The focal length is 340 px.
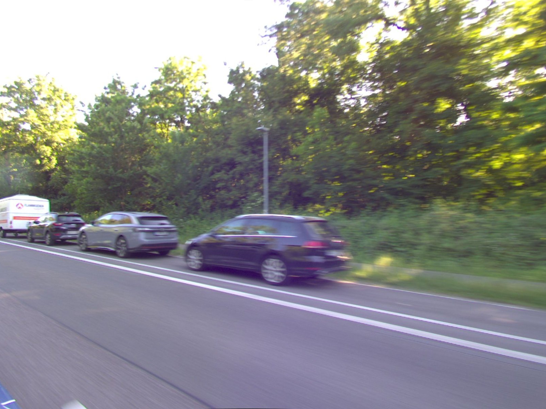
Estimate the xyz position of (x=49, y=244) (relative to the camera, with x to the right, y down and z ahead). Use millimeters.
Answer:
(-9998, 1744, 14585)

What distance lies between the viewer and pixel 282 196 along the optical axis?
760 inches

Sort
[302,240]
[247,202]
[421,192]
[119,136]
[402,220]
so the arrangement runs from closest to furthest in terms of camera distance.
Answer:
[302,240]
[402,220]
[421,192]
[247,202]
[119,136]

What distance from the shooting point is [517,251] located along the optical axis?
403 inches

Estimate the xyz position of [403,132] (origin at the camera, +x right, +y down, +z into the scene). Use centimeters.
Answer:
(704, -378, 1890)

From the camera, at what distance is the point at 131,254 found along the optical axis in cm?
1083

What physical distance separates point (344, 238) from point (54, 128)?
4840 centimetres

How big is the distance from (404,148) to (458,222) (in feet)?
24.0

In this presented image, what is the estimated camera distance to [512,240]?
34.5 ft

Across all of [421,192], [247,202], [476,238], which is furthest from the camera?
[247,202]

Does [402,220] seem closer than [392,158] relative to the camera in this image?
Yes

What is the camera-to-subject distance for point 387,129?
1862 centimetres

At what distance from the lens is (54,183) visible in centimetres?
3907

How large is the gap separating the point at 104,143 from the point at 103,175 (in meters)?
2.65

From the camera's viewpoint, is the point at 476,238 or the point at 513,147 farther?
the point at 513,147

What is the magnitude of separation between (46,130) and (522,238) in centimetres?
4546

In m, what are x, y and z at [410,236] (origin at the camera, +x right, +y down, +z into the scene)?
(4.70, 1.06, 12.09)

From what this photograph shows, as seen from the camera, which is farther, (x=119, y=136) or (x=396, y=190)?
(x=119, y=136)

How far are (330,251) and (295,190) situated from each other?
1560cm

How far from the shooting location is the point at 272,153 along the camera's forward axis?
760 inches

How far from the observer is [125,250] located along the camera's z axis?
1076 cm

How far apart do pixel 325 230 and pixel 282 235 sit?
900 millimetres

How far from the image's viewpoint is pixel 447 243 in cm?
1110
